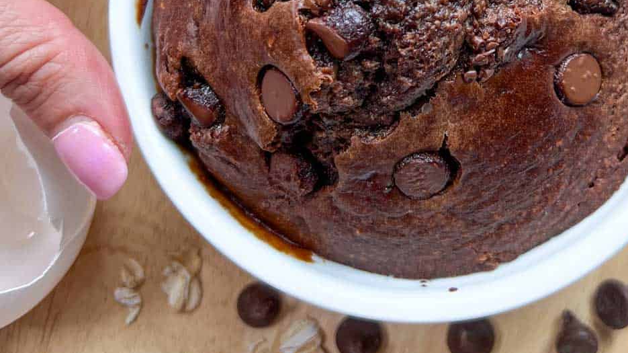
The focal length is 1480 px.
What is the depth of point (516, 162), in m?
0.242
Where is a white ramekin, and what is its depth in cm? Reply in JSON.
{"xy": [557, 249], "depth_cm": 25.6}
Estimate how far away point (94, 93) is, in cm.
25.5
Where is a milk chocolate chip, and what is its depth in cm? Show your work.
Position in the image: (342, 31)
Edges: (305, 27), (372, 31)
Span in the image = √((372 − 305)² + (31 − 27)²) = 67 px
Physical span ≈ 1.0 cm
Distance from the camera = focal length × physical span ÷ span in the image = 1480 × 1.0 ÷ 67 = 22.1 cm
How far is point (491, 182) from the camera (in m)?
0.244
